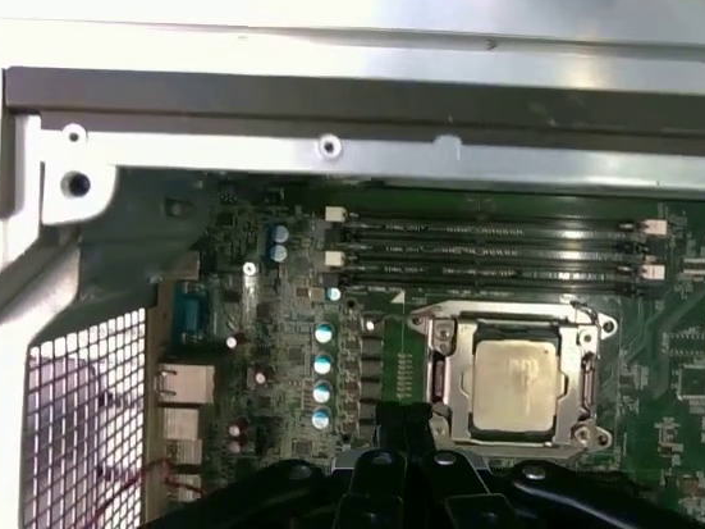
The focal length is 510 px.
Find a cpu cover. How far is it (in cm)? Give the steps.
Pixel: (447, 382)
Endpoints: (426, 382), (594, 380)
Span in pixels = √((594 - 426)² + (382 - 380)²) = 168 px
True span ≈ 8.1 cm
Distance = focal length × true span / span in pixels = 510 × 8.1 / 168 = 24.6 cm
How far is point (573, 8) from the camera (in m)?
0.272
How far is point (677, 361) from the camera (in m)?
0.249
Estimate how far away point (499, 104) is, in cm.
9.7
